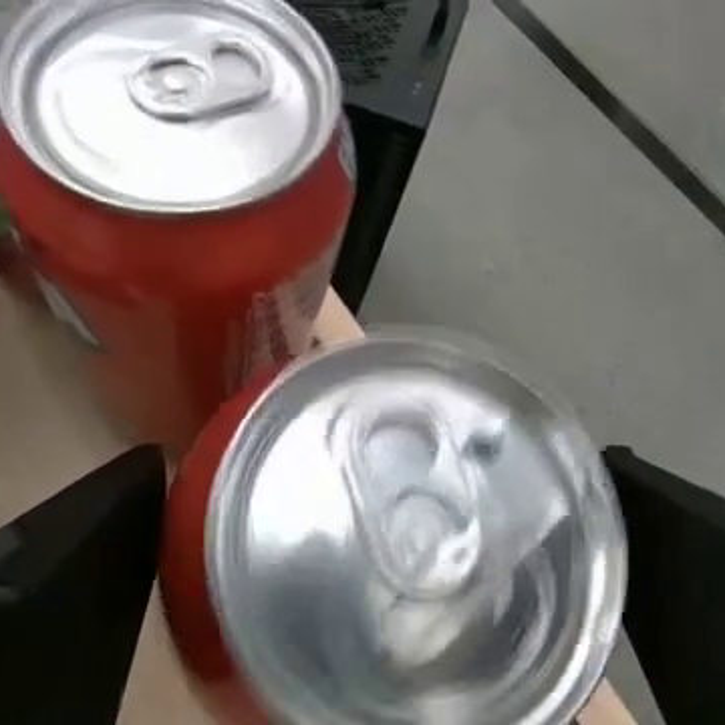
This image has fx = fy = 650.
[request] How far is the red can at (399, 544) from the end effector fingertips (mm)?
[reply] The distance separating the red can at (399, 544) from the fingertips is 30 mm.
